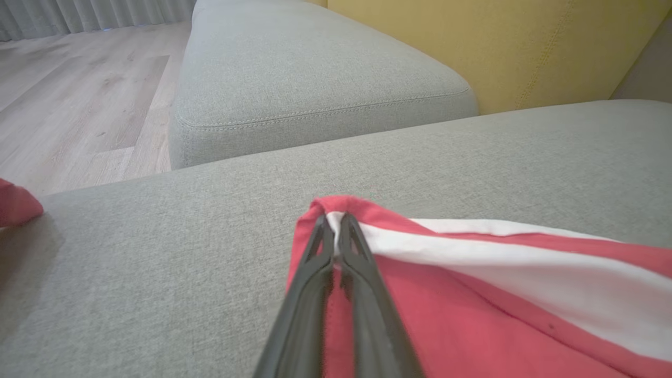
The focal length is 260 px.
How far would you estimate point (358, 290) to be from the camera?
7.1 cm

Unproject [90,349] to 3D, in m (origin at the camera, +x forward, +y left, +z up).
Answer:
(0.108, 0.110, -0.067)

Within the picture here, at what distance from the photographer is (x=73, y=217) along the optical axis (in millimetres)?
175

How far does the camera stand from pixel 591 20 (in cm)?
37.8

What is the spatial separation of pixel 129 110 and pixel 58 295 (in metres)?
1.33

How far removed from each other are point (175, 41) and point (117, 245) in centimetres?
256.7

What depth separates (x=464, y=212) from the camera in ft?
0.55

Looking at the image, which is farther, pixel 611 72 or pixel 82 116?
pixel 82 116

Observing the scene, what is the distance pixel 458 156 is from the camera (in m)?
0.22

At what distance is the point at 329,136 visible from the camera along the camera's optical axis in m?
0.40

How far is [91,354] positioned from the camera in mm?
106

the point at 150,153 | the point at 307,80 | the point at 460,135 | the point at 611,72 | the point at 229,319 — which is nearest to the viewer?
the point at 229,319

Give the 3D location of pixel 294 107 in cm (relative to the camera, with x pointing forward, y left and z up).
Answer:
(38.0, 6.2, 13.7)

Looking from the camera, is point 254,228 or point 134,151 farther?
point 134,151

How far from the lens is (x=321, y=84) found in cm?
40.8

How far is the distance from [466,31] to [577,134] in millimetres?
390

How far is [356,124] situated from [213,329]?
353 millimetres
